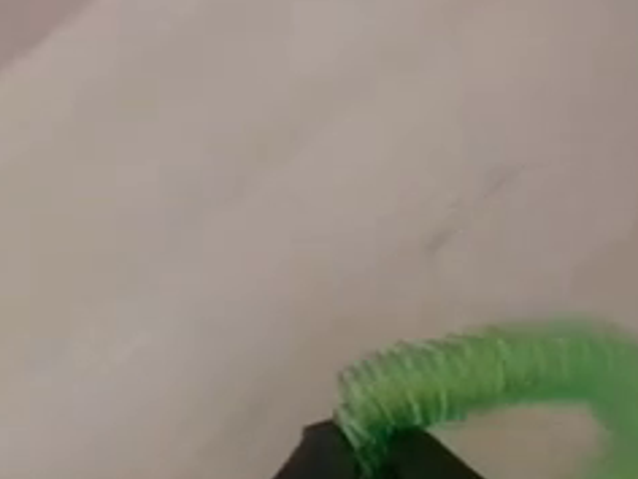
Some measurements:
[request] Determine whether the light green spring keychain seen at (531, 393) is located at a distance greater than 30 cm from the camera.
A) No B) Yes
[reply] A
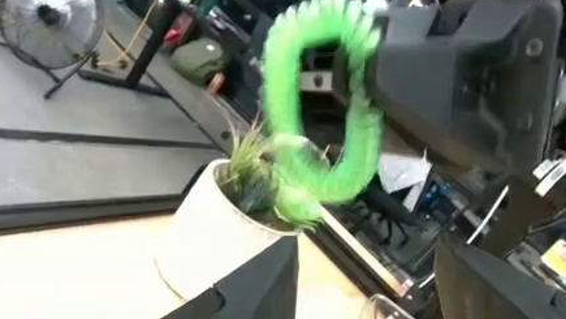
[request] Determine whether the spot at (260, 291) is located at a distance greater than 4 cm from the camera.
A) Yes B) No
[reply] A
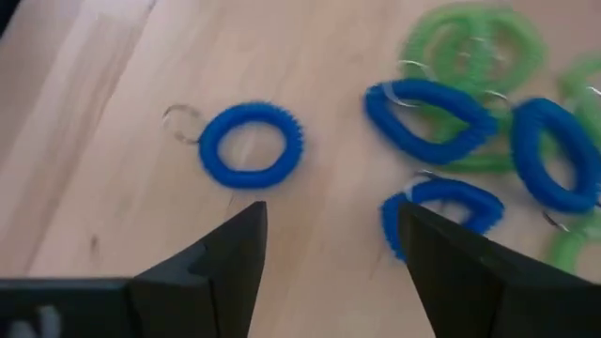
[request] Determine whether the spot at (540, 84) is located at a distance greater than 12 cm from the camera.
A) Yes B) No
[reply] A
